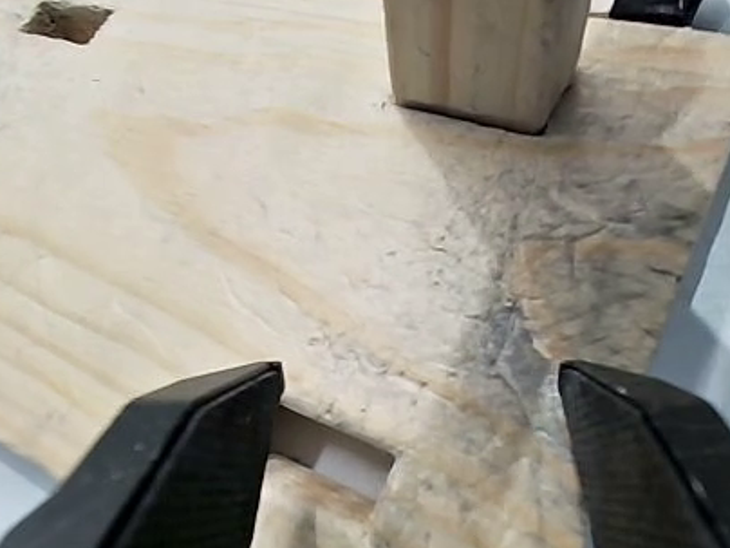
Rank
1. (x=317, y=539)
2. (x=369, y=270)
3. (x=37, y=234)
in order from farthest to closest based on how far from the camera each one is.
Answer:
(x=37, y=234)
(x=369, y=270)
(x=317, y=539)

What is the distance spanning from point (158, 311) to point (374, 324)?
5.5 cm

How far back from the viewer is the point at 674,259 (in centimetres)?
10.6

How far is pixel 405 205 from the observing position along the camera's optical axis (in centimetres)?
13.0

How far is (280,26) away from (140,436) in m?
0.138

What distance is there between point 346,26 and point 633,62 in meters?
0.077

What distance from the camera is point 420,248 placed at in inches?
4.87

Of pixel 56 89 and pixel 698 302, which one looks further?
pixel 56 89

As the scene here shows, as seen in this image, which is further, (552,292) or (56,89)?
(56,89)

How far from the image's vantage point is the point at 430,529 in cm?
9.3

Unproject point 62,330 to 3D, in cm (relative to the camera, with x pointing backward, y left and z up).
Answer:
(-14.2, 7.4, -1.4)

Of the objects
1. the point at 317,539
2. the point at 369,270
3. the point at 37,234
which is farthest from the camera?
the point at 37,234

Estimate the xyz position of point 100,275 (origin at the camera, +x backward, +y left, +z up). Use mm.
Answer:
(-148, 67, -1)

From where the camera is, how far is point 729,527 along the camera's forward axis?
0.049 m

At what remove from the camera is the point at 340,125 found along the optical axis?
0.148 m

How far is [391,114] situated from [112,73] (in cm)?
9.5

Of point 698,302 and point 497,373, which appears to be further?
point 698,302

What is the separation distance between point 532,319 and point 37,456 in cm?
11.2

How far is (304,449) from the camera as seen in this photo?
0.114 m

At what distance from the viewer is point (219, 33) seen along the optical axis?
7.02 inches

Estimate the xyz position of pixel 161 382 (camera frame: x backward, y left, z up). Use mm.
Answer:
(-126, 46, -25)

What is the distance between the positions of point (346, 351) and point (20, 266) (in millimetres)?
97

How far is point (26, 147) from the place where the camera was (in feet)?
0.591
